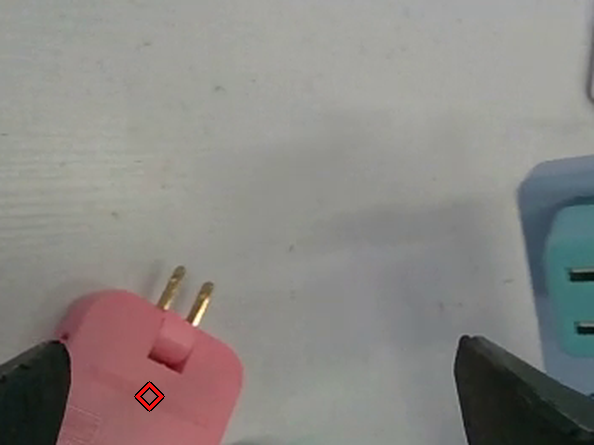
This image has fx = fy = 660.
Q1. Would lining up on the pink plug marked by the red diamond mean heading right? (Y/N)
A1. N.

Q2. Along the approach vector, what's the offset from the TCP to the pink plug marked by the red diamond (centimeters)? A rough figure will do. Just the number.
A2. 2

